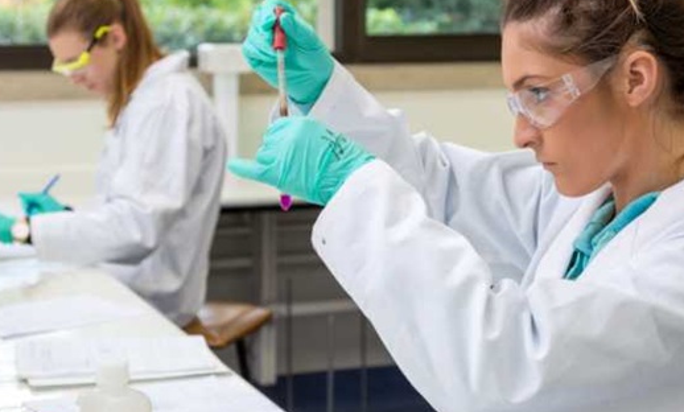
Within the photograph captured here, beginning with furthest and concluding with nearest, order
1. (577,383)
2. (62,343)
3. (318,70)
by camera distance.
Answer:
(62,343) > (318,70) > (577,383)

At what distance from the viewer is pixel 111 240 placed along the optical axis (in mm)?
2897

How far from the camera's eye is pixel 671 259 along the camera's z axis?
1.26 metres

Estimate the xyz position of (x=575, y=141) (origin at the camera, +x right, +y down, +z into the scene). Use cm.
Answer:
(25, -7, 138)

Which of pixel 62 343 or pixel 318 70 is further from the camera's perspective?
pixel 62 343

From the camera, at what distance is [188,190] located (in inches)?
118

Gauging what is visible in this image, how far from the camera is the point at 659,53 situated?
1.36 metres

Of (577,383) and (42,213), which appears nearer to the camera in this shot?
(577,383)

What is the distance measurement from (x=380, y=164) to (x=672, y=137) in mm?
327

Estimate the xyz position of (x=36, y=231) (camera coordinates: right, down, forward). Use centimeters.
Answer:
(-68, 6, 281)

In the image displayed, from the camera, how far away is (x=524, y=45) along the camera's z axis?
1.39m

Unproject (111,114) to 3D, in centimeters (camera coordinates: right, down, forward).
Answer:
(-57, -23, 313)

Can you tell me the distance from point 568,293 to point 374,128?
1.99ft

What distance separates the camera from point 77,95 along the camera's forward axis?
4062 mm

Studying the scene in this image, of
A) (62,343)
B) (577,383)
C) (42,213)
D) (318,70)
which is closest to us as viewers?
(577,383)

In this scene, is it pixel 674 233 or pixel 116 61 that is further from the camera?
pixel 116 61

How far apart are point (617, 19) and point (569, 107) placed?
4.2 inches

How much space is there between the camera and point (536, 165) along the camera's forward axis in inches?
72.9

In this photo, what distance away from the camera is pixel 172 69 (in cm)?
309

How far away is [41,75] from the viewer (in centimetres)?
402

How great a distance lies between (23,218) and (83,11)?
0.52 metres

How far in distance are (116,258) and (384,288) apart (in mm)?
1744

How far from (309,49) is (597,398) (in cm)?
72
